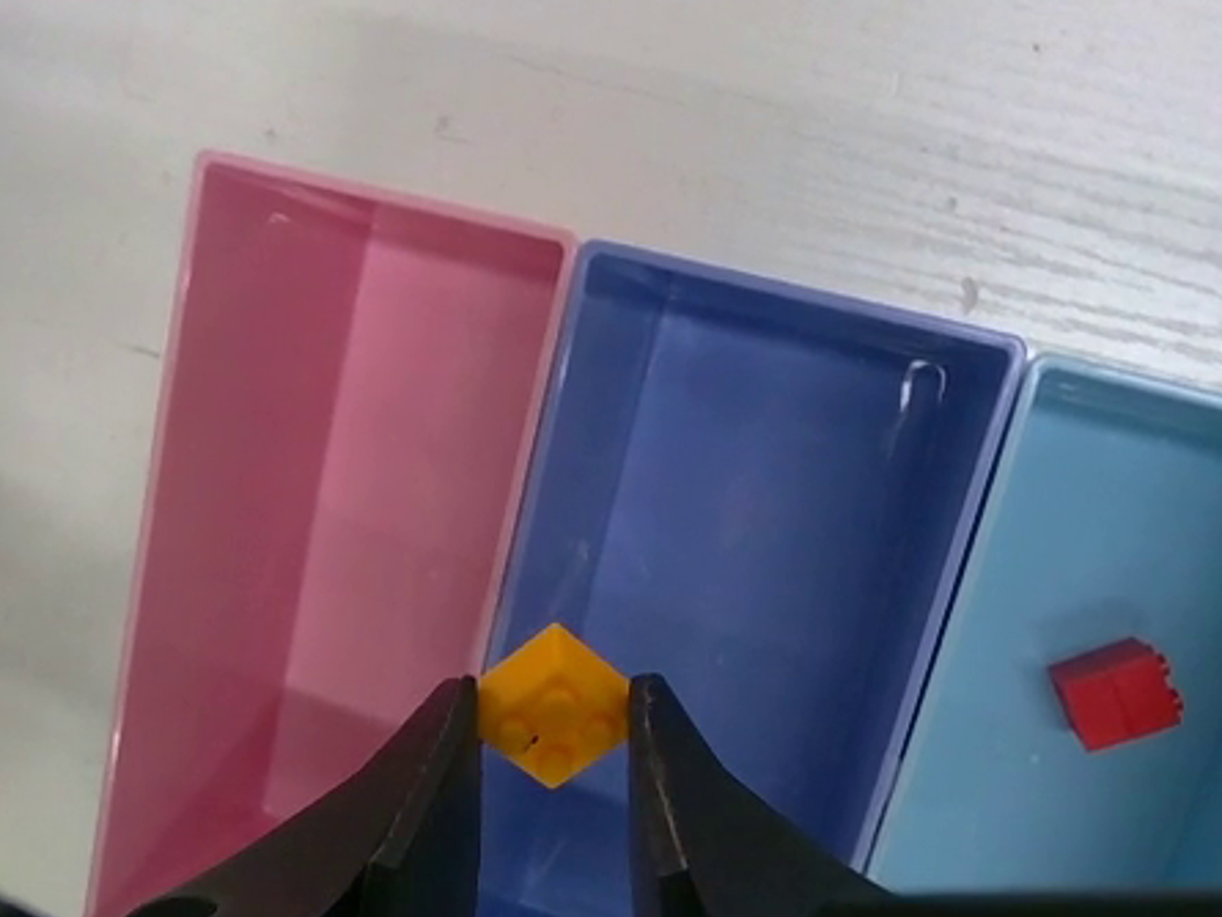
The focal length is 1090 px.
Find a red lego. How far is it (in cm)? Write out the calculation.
Position in the image: (1119, 695)
Edges: (1067, 710), (1168, 676)
Size in the image = √((1168 - 1067)² + (710 - 676)²) = 107 px
True size ≈ 2.1 cm
Depth = focal length × true size / size in the image = 1090 × 2.1 / 107 = 21.4 cm
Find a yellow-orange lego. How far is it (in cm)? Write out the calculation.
Position in the image: (550, 701)
Edges: (507, 754), (602, 659)
Size in the image = √((602 - 507)² + (754 - 659)²) = 134 px
True size ≈ 1.8 cm
Depth = focal length × true size / size in the image = 1090 × 1.8 / 134 = 14.6 cm
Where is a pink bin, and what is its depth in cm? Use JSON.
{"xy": [361, 344], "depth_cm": 26.5}
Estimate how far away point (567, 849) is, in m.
0.27
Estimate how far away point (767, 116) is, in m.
0.24
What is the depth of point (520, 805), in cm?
25.4
